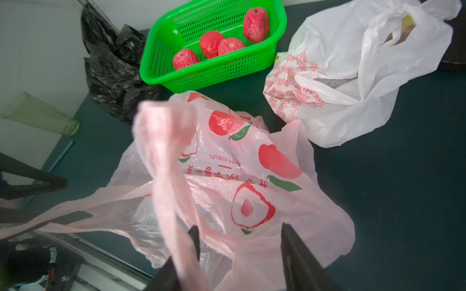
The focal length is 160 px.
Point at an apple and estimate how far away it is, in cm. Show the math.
Location: (185, 59)
Edges: (173, 62), (195, 54)
Size in pixels = √((195 - 173)² + (62 - 54)²) = 23 px
Actual size ≈ 6.6 cm
Distance = focal length × actual size / size in pixels = 160 × 6.6 / 23 = 45.9 cm
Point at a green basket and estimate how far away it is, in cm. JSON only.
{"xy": [175, 33], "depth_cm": 52.4}
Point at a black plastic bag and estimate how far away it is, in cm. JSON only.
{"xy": [118, 89], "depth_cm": 46.8}
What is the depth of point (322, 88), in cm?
28.2
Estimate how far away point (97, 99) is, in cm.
48.6
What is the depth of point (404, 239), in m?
0.234
